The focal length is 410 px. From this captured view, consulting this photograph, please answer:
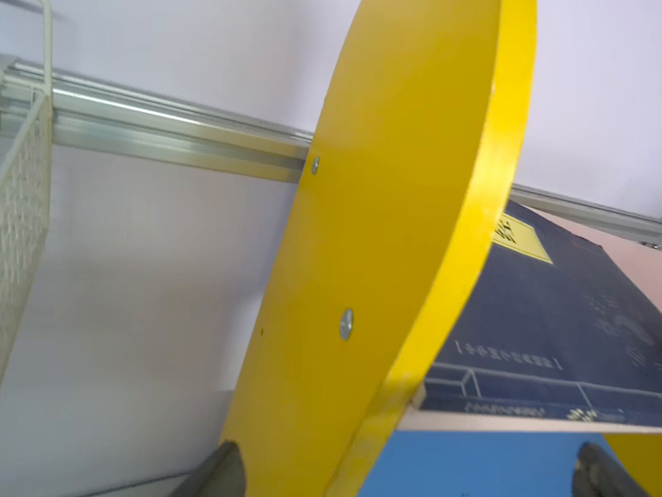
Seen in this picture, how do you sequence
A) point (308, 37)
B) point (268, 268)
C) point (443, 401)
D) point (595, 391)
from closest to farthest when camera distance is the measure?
point (443, 401)
point (595, 391)
point (308, 37)
point (268, 268)

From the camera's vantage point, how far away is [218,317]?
406mm

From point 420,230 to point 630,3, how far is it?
16.16 inches

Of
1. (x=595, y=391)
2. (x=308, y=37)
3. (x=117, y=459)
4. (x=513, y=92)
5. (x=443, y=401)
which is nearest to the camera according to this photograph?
(x=513, y=92)

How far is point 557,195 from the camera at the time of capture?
0.46 m

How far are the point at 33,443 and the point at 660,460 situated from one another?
666mm

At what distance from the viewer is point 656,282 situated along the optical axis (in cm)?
24.7

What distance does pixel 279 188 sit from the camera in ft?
1.12

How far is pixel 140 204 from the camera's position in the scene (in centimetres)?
32.0

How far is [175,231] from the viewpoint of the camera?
340 mm

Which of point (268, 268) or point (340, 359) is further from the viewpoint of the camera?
point (268, 268)

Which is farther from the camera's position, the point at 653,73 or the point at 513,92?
the point at 653,73

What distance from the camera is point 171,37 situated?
0.871 feet

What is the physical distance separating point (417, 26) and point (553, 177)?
1.266ft

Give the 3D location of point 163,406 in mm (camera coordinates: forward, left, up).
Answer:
(453, 160, -146)

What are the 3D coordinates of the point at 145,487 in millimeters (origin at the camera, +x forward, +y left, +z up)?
(506, 195, -244)

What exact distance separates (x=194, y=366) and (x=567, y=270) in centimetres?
35.6

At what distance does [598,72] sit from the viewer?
375 mm

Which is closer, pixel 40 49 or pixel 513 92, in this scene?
pixel 513 92

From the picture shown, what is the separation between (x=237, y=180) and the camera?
0.33 meters

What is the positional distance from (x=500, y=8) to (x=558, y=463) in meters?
0.54

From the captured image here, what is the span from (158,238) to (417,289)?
0.28 meters

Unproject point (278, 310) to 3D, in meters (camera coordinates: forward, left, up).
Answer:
(0.273, 0.030, -0.036)
